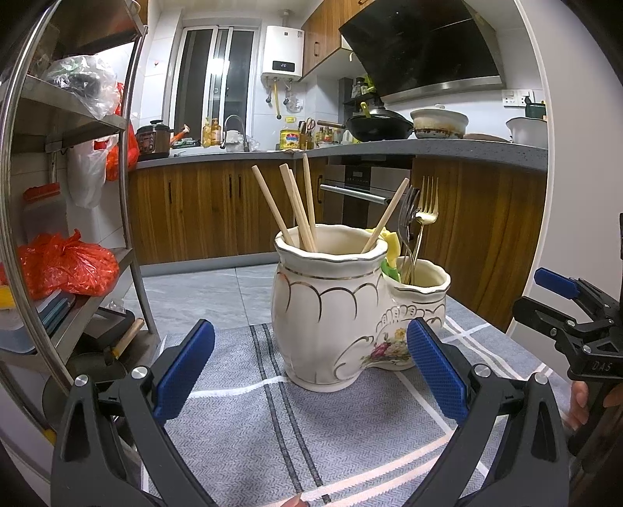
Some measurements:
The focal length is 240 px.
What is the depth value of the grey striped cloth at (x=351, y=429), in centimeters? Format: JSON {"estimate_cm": 15.3}
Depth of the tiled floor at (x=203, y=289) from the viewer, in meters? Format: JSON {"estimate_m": 1.345}
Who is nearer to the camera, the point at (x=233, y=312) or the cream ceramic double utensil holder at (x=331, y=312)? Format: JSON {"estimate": "cream ceramic double utensil holder at (x=331, y=312)"}
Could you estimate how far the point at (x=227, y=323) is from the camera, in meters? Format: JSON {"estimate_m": 1.061}
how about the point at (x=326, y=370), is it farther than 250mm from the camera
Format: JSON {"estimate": false}
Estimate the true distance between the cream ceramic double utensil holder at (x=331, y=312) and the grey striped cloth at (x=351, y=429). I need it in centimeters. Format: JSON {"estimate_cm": 10.3}
